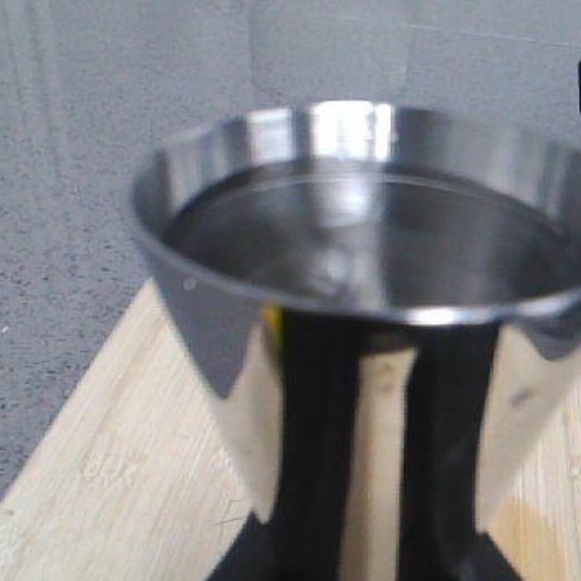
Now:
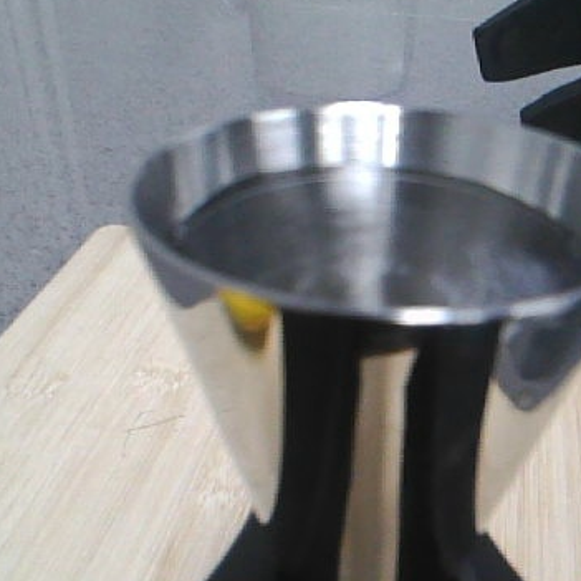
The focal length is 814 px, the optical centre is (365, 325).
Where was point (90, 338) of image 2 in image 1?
[162, 408]
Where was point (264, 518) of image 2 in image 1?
on the gripper
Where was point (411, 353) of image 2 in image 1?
moved
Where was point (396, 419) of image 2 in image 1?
moved
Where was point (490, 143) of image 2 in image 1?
moved
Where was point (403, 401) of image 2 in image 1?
moved
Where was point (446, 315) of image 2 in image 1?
moved
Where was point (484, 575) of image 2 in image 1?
on the gripper
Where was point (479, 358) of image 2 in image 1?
on the gripper
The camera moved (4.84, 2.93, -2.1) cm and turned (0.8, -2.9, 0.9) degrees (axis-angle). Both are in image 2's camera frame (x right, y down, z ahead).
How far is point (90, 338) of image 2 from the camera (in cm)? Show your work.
In image 1: (162, 408)
Lens distortion: small
With the camera's turn undone = (162, 408) rotated by (-0.8, 2.9, -0.9) degrees = (206, 421)
Shift in x = 206 − 90 = 116 px
Pixels from centre = 206 − 365 = -159 px
Depth = (focal length × move right − pixels from centre × move ahead) ÷ shift = (814 × 4.84 − (-159) × (-2.1)) ÷ 116 = (3939.76 − 333.9) ÷ 116 = 3605.86 ÷ 116 = 31.1 cm
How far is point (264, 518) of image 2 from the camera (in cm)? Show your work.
In image 1: it moves with the camera, so can't triangulate
Estimated depth ≈ 8.2 cm
